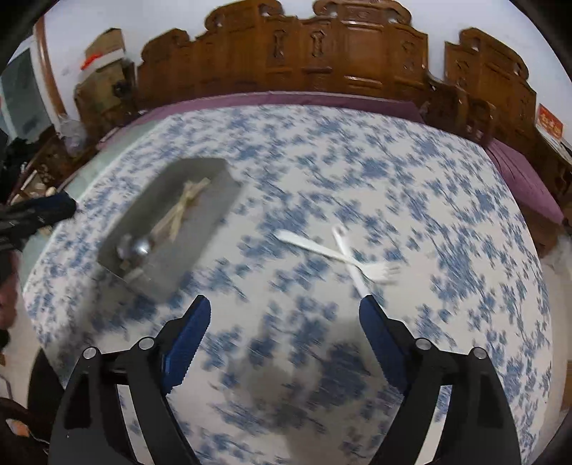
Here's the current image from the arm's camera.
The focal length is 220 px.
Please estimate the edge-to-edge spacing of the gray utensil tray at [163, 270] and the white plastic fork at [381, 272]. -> approx. 7.7cm
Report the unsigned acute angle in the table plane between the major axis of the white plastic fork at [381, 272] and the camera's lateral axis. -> approx. 24 degrees
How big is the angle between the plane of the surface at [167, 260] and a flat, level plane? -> approx. 90 degrees
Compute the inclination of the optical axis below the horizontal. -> approx. 51 degrees
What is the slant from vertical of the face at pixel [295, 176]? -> approx. 90 degrees
